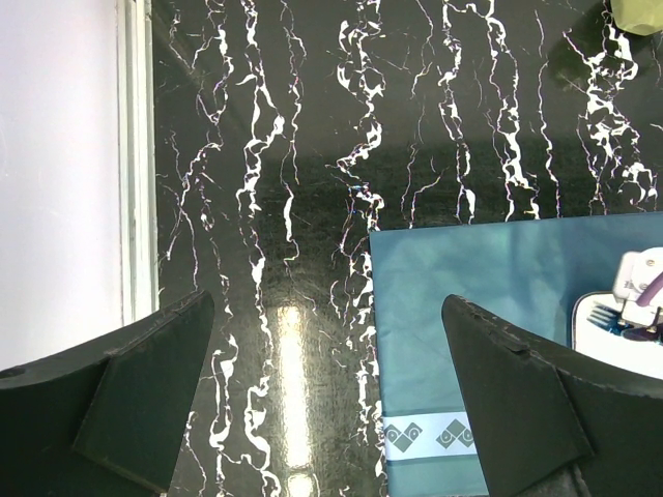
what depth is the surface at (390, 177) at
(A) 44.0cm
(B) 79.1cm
(A)
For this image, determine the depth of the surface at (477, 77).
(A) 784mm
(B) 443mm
(B)
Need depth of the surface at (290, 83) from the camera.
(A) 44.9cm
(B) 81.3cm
(A)
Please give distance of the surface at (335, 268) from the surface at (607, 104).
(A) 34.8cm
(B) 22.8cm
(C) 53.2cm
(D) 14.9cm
(A)
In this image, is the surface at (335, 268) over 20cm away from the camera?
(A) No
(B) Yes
(B)
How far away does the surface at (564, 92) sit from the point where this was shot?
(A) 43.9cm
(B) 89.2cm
(A)
